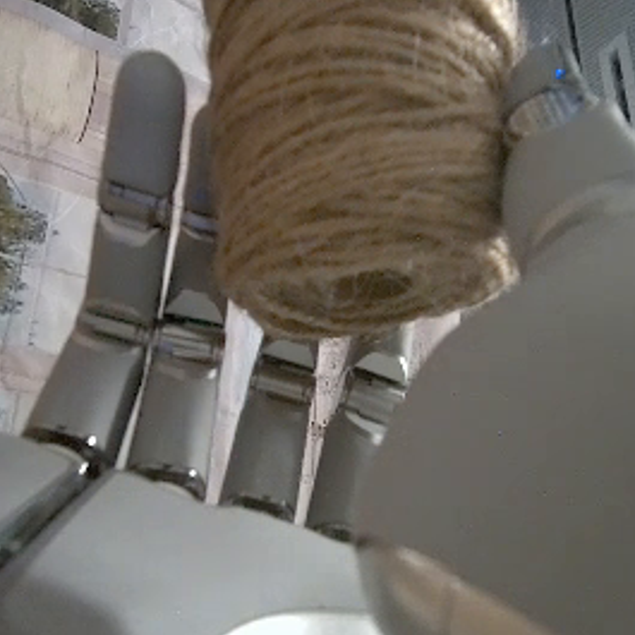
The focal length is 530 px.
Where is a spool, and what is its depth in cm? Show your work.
Pixel: (363, 46)
Edge pixels: (214, 134), (499, 134)
Size in pixels = 499 - 214 = 285 px
True size ~ 5.3 cm
Depth = focal length * true size / size in pixels = 530 * 5.3 / 285 = 9.9 cm
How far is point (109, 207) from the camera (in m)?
0.104
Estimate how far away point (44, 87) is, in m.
0.533
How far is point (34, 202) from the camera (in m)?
0.503
